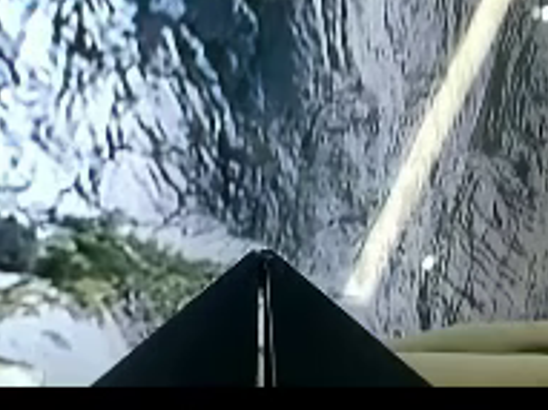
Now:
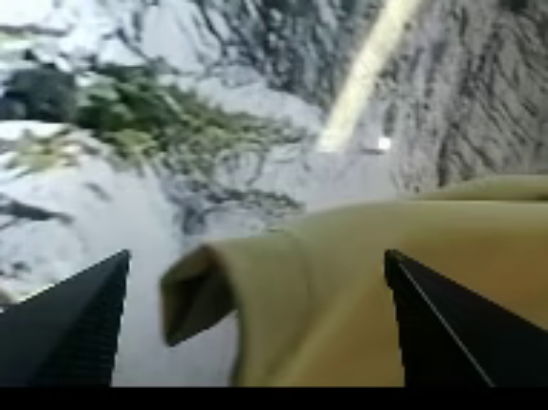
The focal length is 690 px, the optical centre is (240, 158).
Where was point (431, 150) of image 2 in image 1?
[410, 293]
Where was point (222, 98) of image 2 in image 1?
[182, 247]
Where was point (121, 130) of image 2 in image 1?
[81, 279]
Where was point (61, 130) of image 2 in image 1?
[21, 280]
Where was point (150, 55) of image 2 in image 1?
[108, 207]
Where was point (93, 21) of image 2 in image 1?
[50, 177]
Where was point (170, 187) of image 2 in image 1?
[131, 334]
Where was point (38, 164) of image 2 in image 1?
out of view
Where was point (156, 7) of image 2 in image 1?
[112, 162]
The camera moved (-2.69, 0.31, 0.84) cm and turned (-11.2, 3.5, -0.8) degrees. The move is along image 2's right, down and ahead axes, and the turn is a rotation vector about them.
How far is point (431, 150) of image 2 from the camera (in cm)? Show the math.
Same point in image 1: (410, 293)
Lens distortion: small
Without the rotation = (410, 293) rotated by (11.2, -3.5, 0.8) degrees = (362, 158)
Shift in x = 362 − 431 = -69 px
Pixels from centre = 362 − 240 = 122 px
Depth = (focal length × move right − pixels from centre × move ahead) / shift = (690 × (-2.69) − 122 × 0.84) / (-69) = (-1856.1 − 102.48) / (-69) = -1958.58 / (-69) = 28.4 cm
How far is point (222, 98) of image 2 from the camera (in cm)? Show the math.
Same point in image 1: (182, 247)
Lens distortion: small
Without the rotation = (182, 247) rotated by (11.2, -3.5, 0.8) degrees = (139, 111)
Shift in x = 139 − 222 = -83 px
Pixels from centre = 139 − 240 = -101 px
Depth = (focal length × move right − pixels from centre × move ahead) / shift = (690 × (-2.69) − (-101) × 0.84) / (-83) = (-1856.1 − (-84.84)) / (-83) = -1771.26 / (-83) = 21.3 cm
